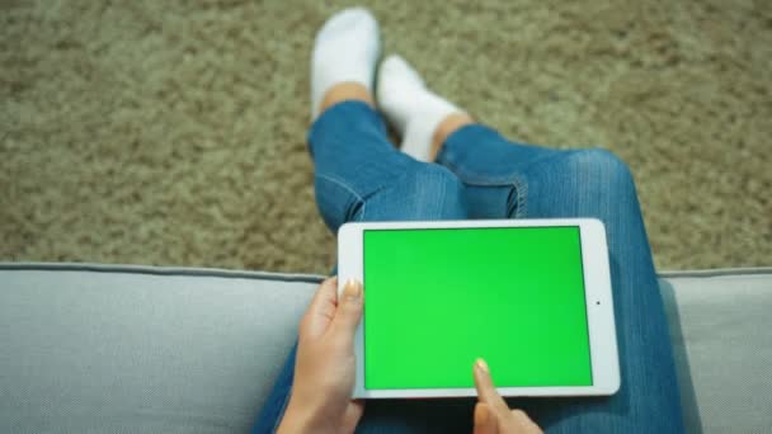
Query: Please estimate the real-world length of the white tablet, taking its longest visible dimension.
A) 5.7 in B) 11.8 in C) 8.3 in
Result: C) 8.3 in
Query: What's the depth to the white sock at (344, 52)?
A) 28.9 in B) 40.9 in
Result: A) 28.9 in
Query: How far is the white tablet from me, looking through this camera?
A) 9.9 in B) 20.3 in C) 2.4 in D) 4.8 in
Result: B) 20.3 in
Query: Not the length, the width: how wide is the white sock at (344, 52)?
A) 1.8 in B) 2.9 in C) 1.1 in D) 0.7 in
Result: B) 2.9 in
